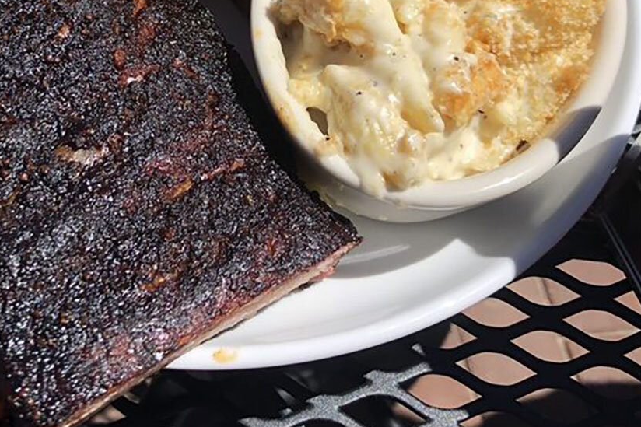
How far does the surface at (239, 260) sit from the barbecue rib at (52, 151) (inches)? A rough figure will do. ~2 inches
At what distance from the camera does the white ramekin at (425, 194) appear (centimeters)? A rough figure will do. ~34 centimeters
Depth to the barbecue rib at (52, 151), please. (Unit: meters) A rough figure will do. ~0.33 meters
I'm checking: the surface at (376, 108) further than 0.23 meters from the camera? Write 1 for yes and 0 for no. 1
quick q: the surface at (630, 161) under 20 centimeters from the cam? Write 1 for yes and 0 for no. 0
